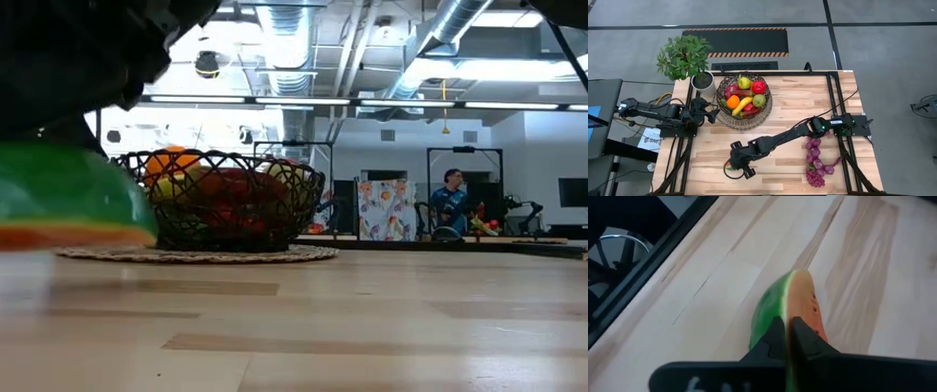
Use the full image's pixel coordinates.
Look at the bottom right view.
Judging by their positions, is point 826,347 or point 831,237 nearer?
point 826,347

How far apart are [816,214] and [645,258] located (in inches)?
8.14

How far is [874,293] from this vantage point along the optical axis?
0.628 ft

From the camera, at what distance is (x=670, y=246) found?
0.196 meters

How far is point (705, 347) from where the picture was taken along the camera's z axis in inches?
6.54

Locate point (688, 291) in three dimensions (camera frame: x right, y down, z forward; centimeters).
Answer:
(-7.8, -0.3, 18.2)

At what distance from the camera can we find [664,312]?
17.4 cm

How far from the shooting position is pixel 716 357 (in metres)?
0.163

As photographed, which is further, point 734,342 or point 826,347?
point 734,342

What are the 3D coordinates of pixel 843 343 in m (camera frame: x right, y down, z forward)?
(0.080, 0.048, 0.174)

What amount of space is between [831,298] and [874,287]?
0.170 ft

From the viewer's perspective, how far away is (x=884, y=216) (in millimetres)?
226

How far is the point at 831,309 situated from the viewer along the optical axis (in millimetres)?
184

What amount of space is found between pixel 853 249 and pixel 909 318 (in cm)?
9.5

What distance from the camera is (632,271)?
0.183m
